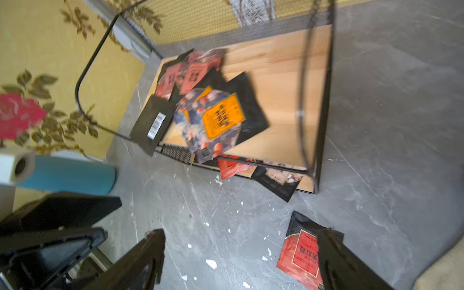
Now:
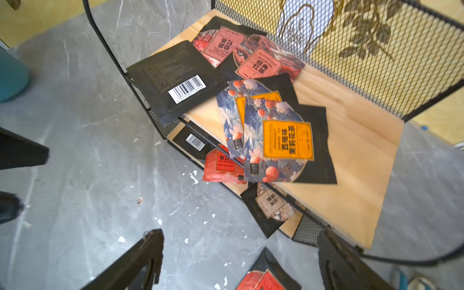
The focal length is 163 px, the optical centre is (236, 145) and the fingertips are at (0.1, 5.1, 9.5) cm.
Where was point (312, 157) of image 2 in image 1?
[243, 117]
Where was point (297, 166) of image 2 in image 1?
[234, 132]
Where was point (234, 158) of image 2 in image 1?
[195, 152]
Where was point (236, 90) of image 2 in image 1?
[182, 106]
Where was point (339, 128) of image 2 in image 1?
[266, 78]
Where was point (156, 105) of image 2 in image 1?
[145, 147]
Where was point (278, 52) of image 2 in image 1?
[203, 55]
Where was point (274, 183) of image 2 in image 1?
[223, 154]
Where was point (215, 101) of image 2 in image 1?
[174, 122]
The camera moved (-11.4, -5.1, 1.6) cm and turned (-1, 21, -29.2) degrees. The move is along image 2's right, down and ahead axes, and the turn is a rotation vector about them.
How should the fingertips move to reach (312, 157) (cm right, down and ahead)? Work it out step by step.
Match in image 1: (243, 117)
Lens distortion: small
Corrected for the turn = (243, 117) rotated by (1, -21, 29.2) degrees = (199, 105)
Disparity in x = 199 − 312 = -113 px
Pixels from centre = 199 − 236 = -37 px
Depth = (focal length × move right − pixels from centre × move ahead) ÷ disparity = (163 × (-11.4) − (-37) × 1.6) ÷ (-113) = (-1858.2 − (-59.2)) ÷ (-113) = -1799 ÷ (-113) = 15.9 cm
Right of the camera ≈ 7.3 cm
Down from the camera ≈ 1.0 cm
Offset = (right, down, depth) − fingertips = (7.3, 1.0, 15.9) − (0.1, 5.1, 9.5) = (7.2, -4.1, 6.4) cm
Would closing now pinch that exact spot? no
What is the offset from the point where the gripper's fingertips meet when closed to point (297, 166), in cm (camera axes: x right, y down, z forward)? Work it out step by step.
Match in image 1: (234, 132)
Lens distortion: small
Corrected for the turn = (234, 132) rotated by (1, -21, 29.2) degrees = (182, 113)
Disparity in x = 182 − 297 = -115 px
Pixels from centre = 182 − 236 = -54 px
Depth = (focal length × move right − pixels from centre × move ahead) ÷ disparity = (163 × (-11.4) − (-54) × 1.6) ÷ (-115) = (-1858.2 − (-86.4)) ÷ (-115) = -1771.8 ÷ (-115) = 15.4 cm
Right of the camera ≈ 5.7 cm
Down from the camera ≈ 1.8 cm
Offset = (right, down, depth) − fingertips = (5.7, 1.8, 15.4) − (0.1, 5.1, 9.5) = (5.6, -3.3, 5.9) cm
Would closing now pinch that exact spot? no
